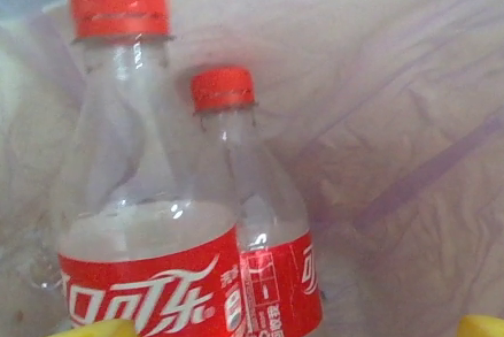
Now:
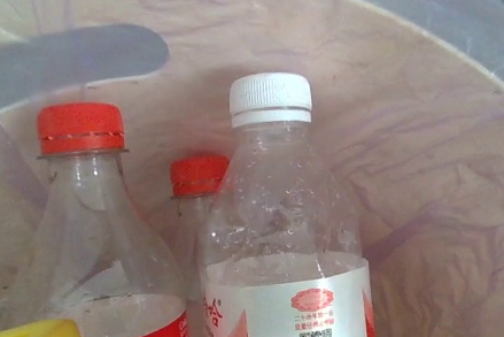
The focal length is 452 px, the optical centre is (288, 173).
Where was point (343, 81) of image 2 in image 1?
out of view
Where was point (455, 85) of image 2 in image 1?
out of view
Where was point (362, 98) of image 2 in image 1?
out of view
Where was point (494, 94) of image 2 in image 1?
out of view
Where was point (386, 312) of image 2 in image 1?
[438, 233]
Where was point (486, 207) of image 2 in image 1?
out of view
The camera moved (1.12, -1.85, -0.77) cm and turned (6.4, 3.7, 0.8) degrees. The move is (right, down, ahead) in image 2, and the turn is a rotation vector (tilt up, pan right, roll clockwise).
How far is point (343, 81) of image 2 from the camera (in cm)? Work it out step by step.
Same point in image 1: out of view, so can't triangulate
Depth ≈ 17.9 cm
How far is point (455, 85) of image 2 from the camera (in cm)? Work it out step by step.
Same point in image 1: out of view, so can't triangulate
Depth ≈ 15.0 cm
